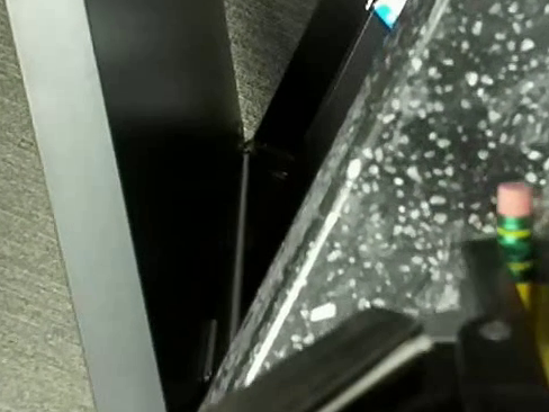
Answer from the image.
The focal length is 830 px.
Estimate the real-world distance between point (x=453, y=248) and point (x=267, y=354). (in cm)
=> Roughly 4.9 centimeters in a straight line.
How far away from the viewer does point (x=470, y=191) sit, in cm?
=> 17.7 centimeters or so.
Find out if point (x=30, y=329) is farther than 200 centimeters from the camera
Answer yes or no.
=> No.
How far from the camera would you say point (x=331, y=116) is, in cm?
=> 56.0 centimeters from the camera.
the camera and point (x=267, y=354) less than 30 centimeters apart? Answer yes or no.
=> Yes.
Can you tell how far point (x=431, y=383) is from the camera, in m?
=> Its depth is about 0.115 meters.
